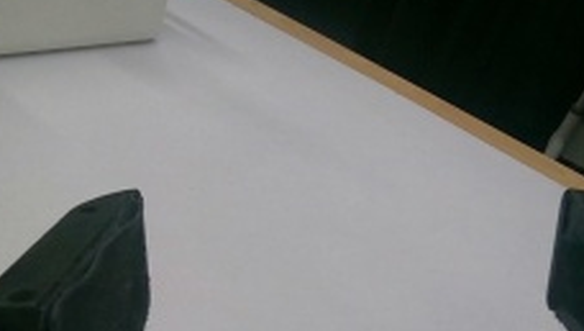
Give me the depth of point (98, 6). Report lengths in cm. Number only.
38.3
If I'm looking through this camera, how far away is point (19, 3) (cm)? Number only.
34.1
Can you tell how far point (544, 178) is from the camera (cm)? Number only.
43.5
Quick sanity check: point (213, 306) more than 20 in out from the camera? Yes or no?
No.
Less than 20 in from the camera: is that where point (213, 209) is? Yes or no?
Yes.
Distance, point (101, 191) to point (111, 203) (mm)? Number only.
196
